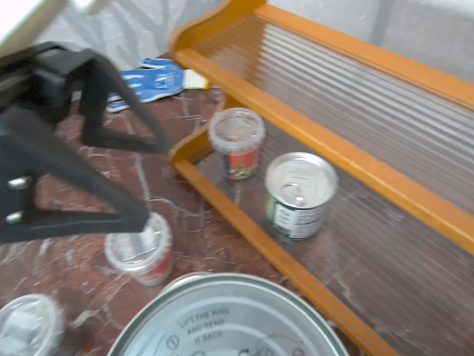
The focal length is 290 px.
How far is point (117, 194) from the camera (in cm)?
15.1
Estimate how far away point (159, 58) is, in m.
0.62
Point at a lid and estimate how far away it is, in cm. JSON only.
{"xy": [20, 338], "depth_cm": 26.6}
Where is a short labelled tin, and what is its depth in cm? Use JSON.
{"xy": [300, 178], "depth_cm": 31.7}
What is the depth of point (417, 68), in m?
0.27
